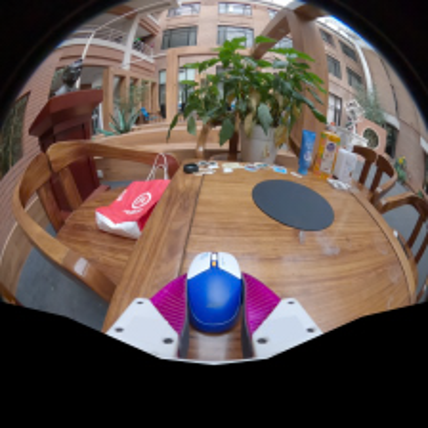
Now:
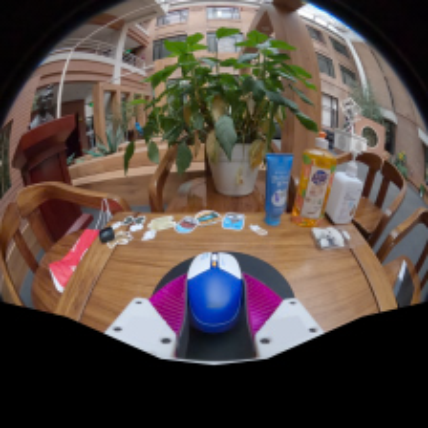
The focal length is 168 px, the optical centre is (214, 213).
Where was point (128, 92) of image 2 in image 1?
[137, 78]
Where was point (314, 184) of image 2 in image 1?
[327, 150]
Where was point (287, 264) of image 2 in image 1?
[318, 190]
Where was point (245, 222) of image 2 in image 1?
[286, 171]
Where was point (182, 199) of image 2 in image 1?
hidden
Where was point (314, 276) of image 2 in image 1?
[334, 198]
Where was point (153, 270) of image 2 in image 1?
[243, 185]
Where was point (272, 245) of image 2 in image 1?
[306, 182]
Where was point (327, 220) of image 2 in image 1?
[334, 179]
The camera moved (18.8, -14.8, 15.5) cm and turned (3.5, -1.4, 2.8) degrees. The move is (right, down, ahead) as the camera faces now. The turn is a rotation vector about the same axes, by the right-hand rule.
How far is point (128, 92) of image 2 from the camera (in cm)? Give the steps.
In image 1: (137, 78)
Lens distortion: too large to triangulate
Estimated depth ≈ 471.1 cm
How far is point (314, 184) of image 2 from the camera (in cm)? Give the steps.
In image 1: (327, 150)
Lens distortion: too large to triangulate
Estimated depth ≈ 29.9 cm
